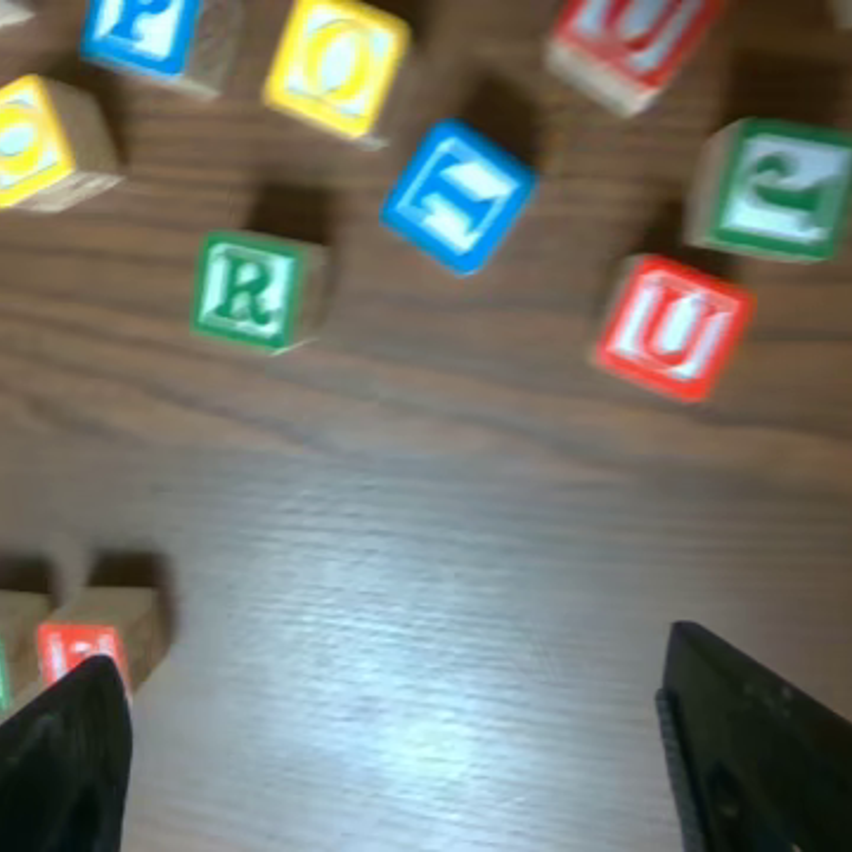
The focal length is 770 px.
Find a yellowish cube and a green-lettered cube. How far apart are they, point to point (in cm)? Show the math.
Yellowish cube: pixel (344, 46), depth: about 19.9 cm
Green-lettered cube: pixel (261, 294), depth: about 21.8 cm
Offset across the image: about 6.6 cm
Depth offset = 21.8 - 19.9 = 1.9 cm
Straight-line distance = sqrt(offset across the image^2 + depth offset^2) = sqrt(6.6^2 + 1.9^2) = 6.9 cm
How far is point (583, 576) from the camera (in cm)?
24.9
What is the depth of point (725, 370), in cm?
22.7
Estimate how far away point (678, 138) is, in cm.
21.6
